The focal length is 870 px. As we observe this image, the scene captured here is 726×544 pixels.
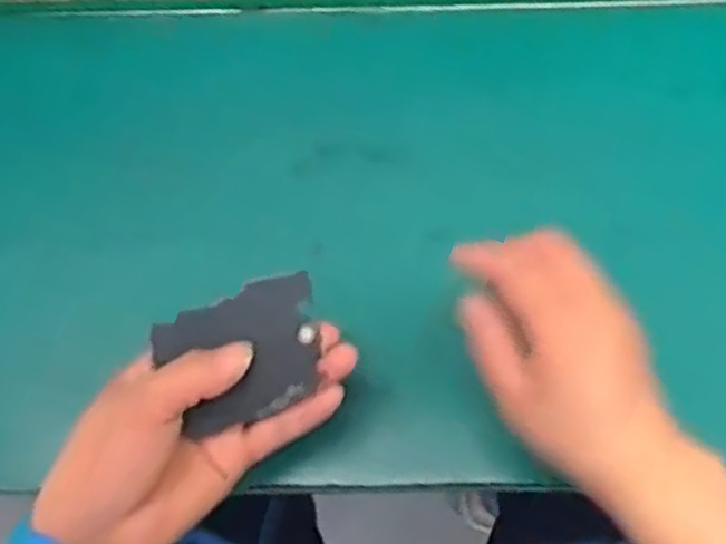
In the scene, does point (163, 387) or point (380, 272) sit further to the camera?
point (380, 272)

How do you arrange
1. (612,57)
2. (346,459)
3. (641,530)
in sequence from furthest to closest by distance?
(612,57) → (346,459) → (641,530)

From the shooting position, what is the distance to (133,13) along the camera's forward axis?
0.56 m

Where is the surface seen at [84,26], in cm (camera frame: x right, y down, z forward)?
(-17.5, -15.5, 56.2)

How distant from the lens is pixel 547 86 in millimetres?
540

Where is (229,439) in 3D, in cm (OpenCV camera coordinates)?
(-6.3, 7.9, 41.3)

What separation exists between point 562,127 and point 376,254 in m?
0.14

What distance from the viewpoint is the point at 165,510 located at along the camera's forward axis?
382 mm

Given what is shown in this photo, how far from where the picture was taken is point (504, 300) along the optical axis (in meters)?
0.39

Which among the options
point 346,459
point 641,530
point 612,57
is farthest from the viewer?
point 612,57

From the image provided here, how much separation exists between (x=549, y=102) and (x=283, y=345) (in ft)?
0.81

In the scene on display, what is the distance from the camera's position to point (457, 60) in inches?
21.12

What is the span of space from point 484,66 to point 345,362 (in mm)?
225

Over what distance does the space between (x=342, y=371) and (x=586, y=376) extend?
113 millimetres

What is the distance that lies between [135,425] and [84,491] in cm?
3.3

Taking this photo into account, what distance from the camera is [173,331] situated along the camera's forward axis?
41.1 cm

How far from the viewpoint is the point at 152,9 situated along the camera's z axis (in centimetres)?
55.9

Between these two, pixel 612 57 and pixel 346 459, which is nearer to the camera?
pixel 346 459

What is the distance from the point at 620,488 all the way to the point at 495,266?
0.11 metres

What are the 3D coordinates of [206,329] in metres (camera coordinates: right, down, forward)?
(-0.072, 0.027, 0.408)

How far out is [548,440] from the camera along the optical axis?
1.253 feet

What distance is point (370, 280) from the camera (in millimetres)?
571

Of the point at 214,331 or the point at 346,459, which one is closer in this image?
the point at 214,331
